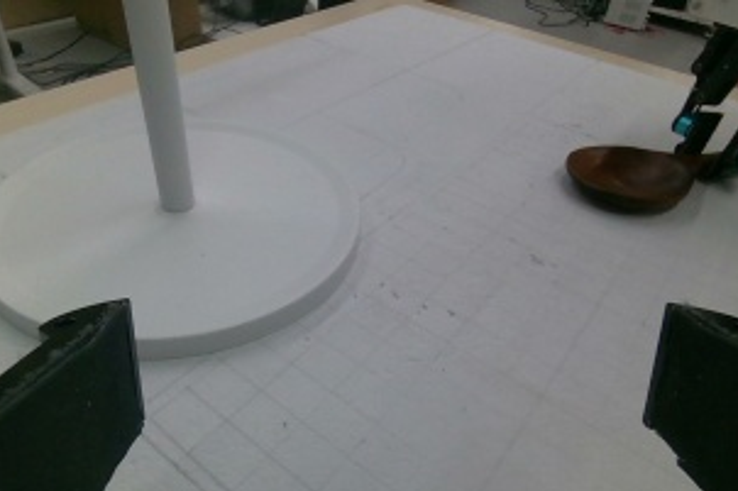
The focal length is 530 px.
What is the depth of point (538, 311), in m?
0.27
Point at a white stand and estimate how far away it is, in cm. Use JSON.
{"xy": [223, 269], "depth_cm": 26.4}
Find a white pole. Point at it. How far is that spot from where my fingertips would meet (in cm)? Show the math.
Where the fingertips would meet: at (385, 328), depth ≈ 11.4 cm
White pole: at (169, 123), depth ≈ 26.4 cm
Forward = object depth − fingertip depth = 26.4 − 11.4 = 15.0 cm
Right of the fingertips ≈ -9.5 cm
Down from the fingertips ≈ -9.3 cm
Total distance = √(forward² + right² + down²) = √(15.0² + (-9.5)² + (-9.3)²) = 20.0 cm
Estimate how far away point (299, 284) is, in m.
0.26
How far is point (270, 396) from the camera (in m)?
0.22
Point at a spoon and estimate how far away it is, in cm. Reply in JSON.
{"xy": [636, 179], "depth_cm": 36.7}
